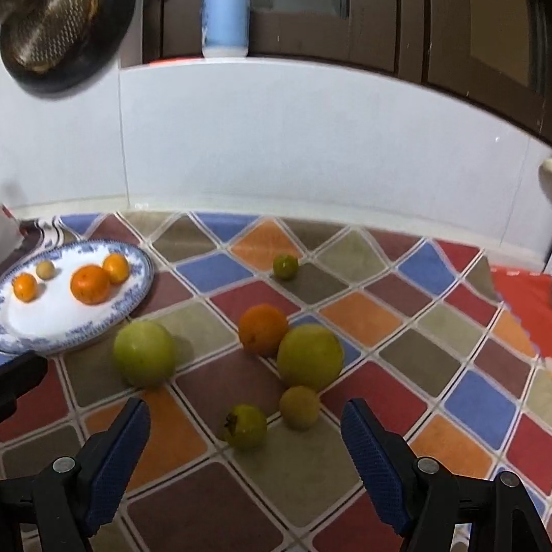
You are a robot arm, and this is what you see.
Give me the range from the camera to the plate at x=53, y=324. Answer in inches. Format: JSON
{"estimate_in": 10.7}
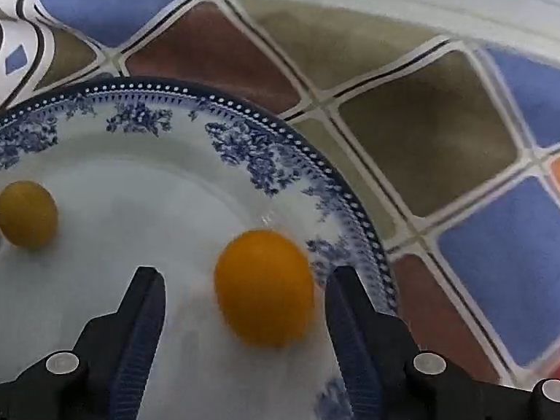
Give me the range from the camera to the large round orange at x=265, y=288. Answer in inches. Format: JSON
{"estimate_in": 5.2}
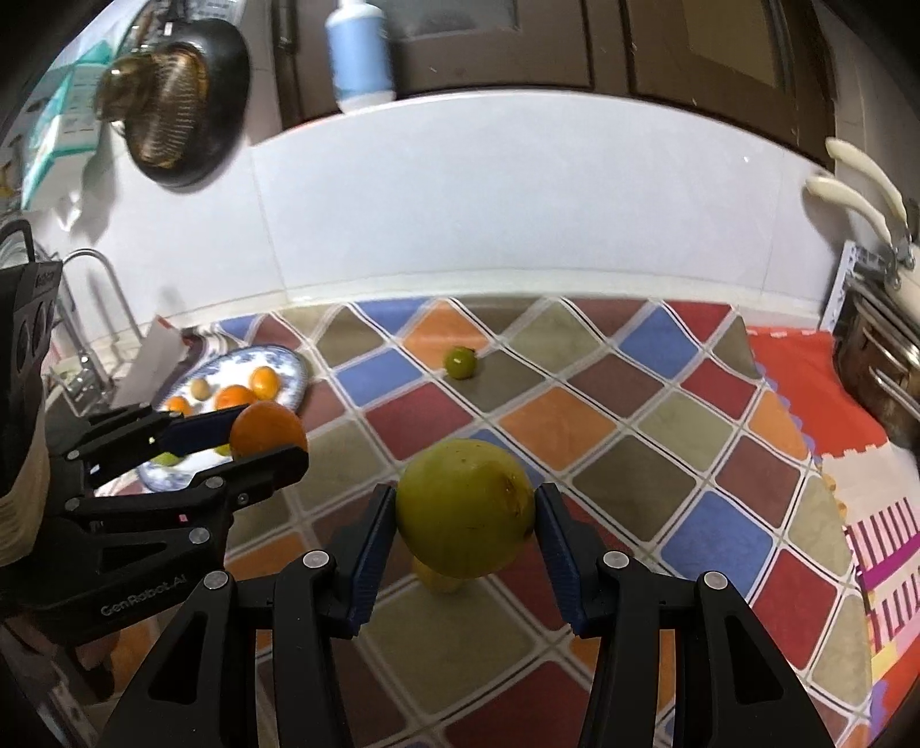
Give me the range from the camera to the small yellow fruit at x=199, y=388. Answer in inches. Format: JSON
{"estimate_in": 12.3}
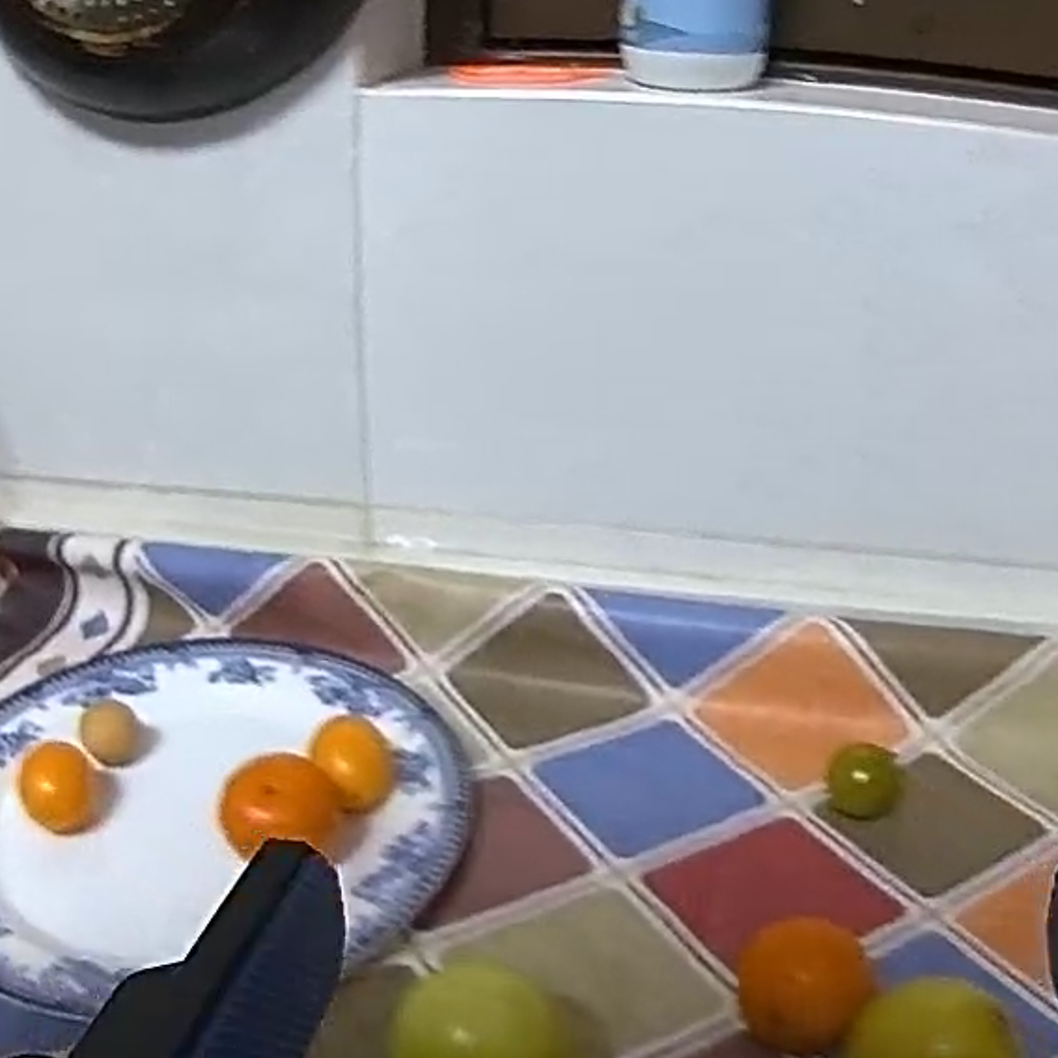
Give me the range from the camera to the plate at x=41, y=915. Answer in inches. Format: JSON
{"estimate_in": 13.0}
